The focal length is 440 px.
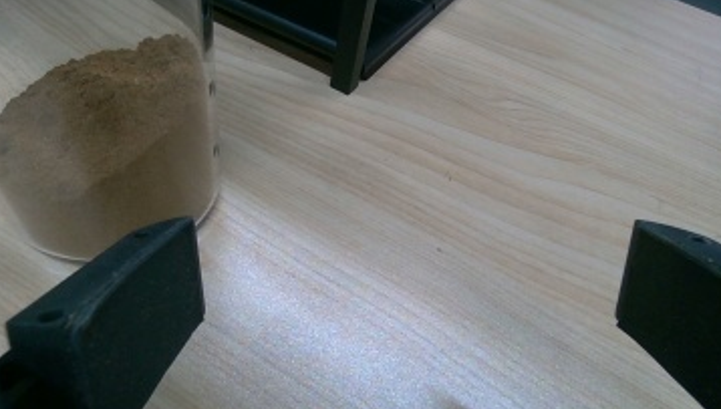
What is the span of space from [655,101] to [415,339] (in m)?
0.145

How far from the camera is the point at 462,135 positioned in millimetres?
118

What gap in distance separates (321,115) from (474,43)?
80mm

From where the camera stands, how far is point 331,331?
0.073 m

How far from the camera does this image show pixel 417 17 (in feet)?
0.480

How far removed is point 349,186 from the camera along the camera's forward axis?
0.315 ft

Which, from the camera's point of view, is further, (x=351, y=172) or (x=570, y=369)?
(x=351, y=172)

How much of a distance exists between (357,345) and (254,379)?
17 millimetres

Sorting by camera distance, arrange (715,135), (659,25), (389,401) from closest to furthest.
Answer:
(389,401) → (715,135) → (659,25)

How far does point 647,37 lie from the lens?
20.5cm

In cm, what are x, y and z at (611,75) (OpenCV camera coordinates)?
(9.7, -5.0, 16.6)

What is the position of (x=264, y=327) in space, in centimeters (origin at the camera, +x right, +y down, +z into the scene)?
(-1.5, 2.0, 7.1)

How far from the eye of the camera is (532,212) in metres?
0.103

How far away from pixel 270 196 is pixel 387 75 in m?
0.061

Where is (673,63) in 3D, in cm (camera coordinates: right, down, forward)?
(13.9, -6.3, 19.0)

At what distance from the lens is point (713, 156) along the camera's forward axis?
141 millimetres

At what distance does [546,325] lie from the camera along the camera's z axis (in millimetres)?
82

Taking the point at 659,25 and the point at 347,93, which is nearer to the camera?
the point at 347,93

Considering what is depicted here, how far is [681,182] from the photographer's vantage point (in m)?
0.126

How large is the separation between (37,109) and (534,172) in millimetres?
104

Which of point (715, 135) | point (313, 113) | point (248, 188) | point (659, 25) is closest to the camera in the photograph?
point (248, 188)

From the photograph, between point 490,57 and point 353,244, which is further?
point 490,57

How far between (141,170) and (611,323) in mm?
89
